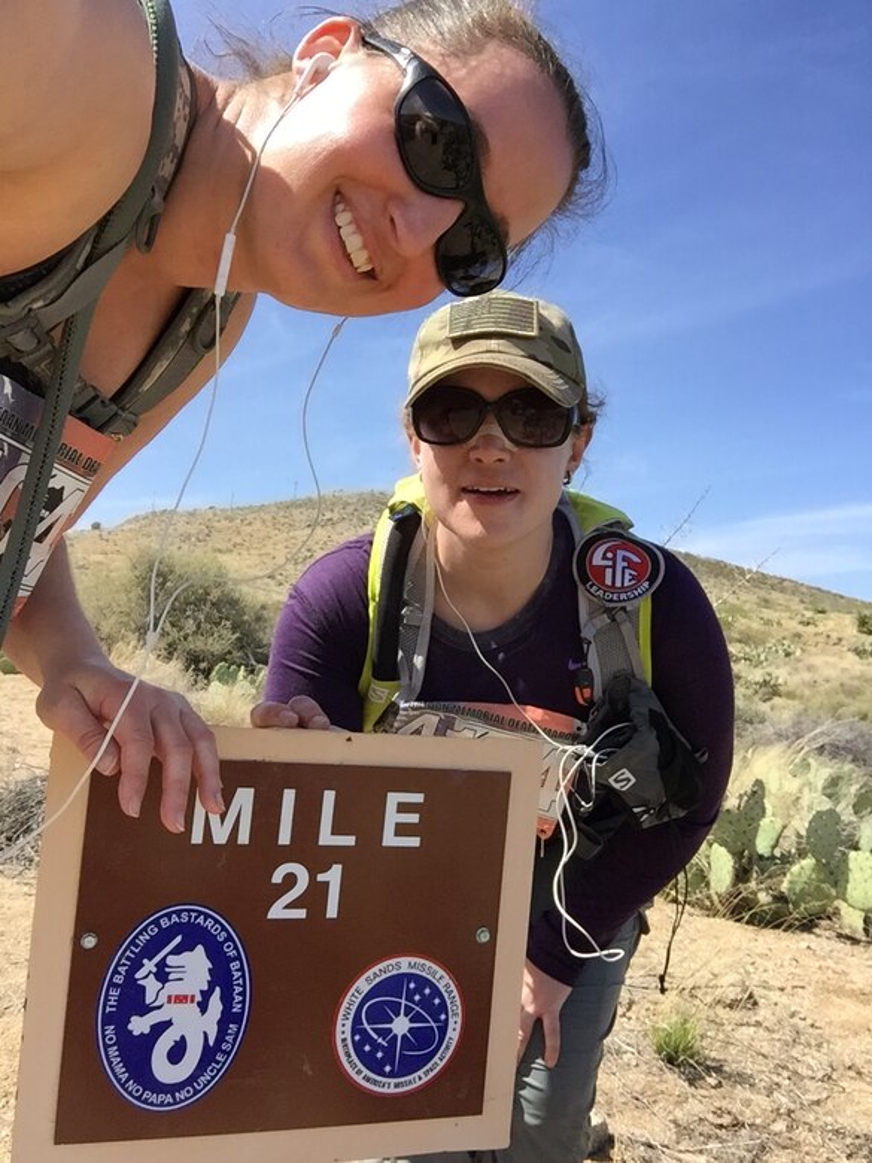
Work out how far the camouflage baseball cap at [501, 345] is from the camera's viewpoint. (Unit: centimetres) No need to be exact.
150 cm
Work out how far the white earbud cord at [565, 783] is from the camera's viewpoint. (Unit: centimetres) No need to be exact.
146 cm
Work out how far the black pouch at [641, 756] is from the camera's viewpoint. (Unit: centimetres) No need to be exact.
143 cm
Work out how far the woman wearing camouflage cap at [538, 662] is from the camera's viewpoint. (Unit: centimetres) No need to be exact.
152 cm
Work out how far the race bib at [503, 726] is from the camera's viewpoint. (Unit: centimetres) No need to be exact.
148 cm
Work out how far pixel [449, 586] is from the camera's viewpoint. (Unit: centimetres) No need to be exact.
156 cm
